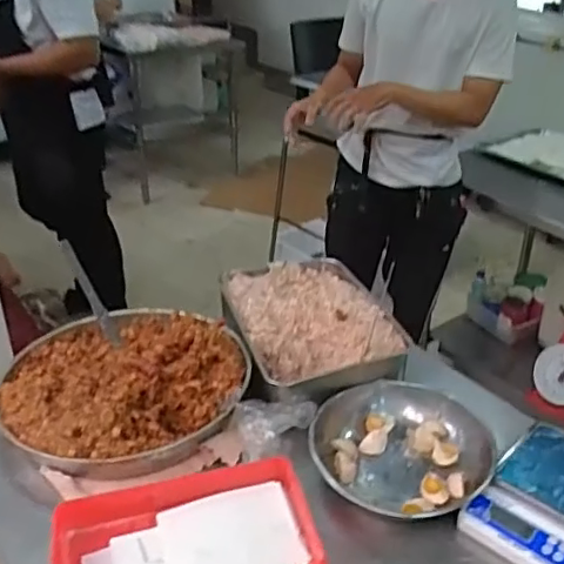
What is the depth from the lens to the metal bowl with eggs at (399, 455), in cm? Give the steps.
Edges: (308, 450), (496, 450)
Real size across the view ≈ 25.9 cm
Size in pixels = 496 - 308 = 188 px
Focal length ≈ 670 px
Depth = focal length * real size / size in pixels = 670 * 25.9 / 188 = 92.3 cm
